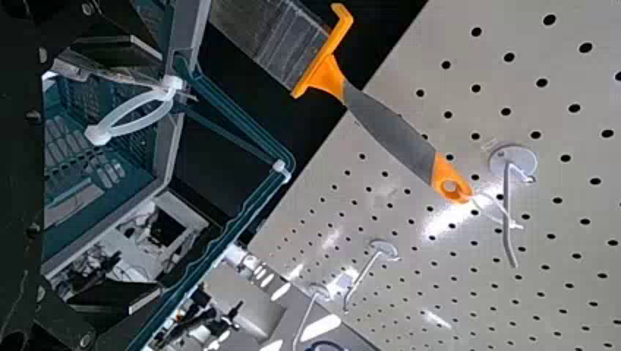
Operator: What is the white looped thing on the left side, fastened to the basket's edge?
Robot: A cable tie
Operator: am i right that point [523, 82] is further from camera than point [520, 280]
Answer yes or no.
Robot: no
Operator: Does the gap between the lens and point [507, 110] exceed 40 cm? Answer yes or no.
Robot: no
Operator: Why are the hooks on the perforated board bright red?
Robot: The hooks on the perforated board are white or pale grey, not bright red.
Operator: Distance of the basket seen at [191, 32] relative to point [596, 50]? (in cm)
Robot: about 26.8 cm
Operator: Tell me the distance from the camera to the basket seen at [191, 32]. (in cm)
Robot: about 22.6 cm
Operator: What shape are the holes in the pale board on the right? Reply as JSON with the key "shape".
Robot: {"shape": "round"}
